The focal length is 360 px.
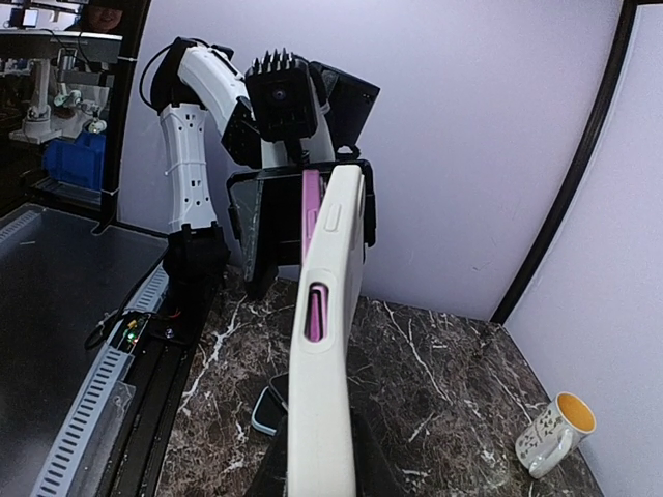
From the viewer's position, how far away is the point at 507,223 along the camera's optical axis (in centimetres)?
78.0

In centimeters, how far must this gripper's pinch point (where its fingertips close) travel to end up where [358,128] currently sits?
24.7

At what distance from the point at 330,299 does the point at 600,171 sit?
2.887ft

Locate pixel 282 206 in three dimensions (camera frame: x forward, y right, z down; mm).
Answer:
(230, -26, -28)

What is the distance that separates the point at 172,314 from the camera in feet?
1.723

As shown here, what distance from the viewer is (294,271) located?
775 mm

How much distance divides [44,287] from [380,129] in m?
0.683

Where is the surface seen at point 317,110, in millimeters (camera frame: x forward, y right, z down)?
(207, -3, -86)

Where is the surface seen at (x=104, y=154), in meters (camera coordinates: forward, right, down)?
(0.619, -0.448, -0.195)

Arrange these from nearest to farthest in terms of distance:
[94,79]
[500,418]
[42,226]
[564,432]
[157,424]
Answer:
[157,424]
[564,432]
[500,418]
[42,226]
[94,79]

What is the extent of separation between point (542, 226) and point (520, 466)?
0.591 m

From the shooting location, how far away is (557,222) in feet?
2.472

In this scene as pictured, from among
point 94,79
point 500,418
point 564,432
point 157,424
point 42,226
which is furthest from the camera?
point 94,79

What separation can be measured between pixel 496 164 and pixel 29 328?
0.931 m

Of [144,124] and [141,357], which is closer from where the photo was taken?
[141,357]

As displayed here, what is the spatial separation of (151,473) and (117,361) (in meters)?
0.437

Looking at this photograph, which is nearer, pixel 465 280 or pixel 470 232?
pixel 470 232

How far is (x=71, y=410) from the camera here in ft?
1.050

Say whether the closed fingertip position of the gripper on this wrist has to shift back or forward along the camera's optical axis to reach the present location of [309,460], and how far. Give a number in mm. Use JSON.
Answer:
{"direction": "back", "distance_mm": 39}

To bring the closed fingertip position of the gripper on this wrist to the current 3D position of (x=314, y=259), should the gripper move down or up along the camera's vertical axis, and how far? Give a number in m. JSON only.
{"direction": "up", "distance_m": 0.049}

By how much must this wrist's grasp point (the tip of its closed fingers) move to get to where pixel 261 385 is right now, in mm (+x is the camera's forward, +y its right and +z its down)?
(377, -85, 140)

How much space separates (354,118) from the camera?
0.277m

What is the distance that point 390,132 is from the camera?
2.210 feet

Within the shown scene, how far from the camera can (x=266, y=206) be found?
0.217m

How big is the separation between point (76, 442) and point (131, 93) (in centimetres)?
61.4

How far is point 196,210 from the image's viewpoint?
48.9 cm

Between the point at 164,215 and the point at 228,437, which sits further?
the point at 164,215
